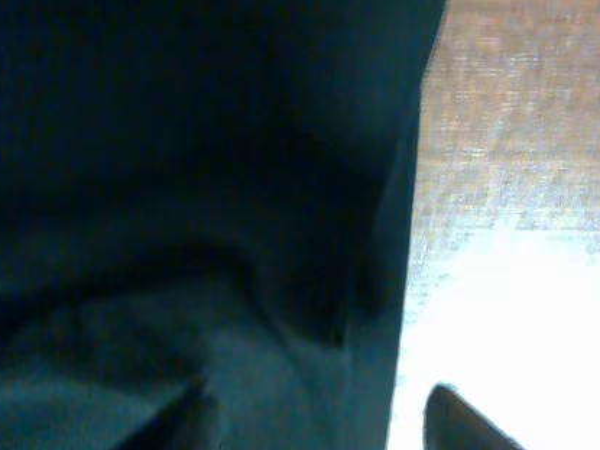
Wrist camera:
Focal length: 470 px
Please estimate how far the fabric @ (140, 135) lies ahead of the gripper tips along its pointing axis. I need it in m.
It's 0.028 metres.
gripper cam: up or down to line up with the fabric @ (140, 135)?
Camera frame says up.
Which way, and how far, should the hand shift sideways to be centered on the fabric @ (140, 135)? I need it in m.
About 0.038 metres left, I think.
